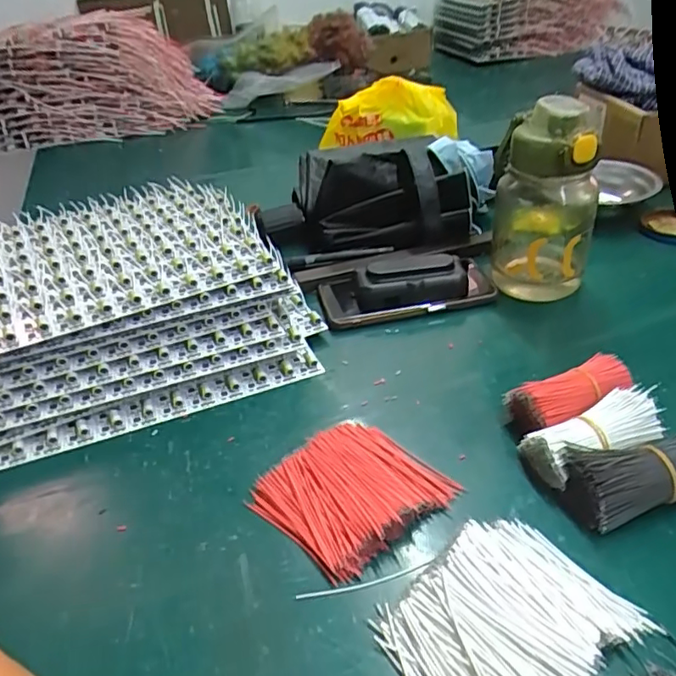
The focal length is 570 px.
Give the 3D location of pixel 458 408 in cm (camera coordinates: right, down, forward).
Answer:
(9.1, 5.3, 43.3)

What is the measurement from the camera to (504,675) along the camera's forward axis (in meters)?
0.26

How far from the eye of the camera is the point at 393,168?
1.996 feet

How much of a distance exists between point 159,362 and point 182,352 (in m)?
0.02

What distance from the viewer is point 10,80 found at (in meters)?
0.98

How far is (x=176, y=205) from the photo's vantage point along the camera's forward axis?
2.021 feet

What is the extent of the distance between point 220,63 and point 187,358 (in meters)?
0.85

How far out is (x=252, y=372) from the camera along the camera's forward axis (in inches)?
18.59

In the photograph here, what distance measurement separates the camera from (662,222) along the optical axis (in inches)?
24.39

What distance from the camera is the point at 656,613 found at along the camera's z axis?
29.5cm

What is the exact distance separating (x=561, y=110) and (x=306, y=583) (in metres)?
0.40

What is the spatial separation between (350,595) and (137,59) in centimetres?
103.8

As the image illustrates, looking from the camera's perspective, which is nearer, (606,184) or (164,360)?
(164,360)

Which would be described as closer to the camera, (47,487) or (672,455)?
(672,455)

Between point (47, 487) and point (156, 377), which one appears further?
point (156, 377)

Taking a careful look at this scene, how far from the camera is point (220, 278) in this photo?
0.48 m

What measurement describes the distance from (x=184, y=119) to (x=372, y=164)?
2.064ft

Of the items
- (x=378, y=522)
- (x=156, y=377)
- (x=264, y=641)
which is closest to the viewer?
(x=264, y=641)

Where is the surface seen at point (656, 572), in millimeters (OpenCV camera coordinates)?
(176, 130, 314)

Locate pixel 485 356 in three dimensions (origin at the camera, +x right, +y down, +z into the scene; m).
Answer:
(0.126, 0.016, 0.488)

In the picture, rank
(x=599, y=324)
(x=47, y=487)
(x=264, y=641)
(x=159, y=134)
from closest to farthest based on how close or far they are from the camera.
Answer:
(x=264, y=641)
(x=47, y=487)
(x=599, y=324)
(x=159, y=134)

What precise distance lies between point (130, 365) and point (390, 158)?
1.108ft

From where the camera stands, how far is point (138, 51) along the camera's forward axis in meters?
1.04
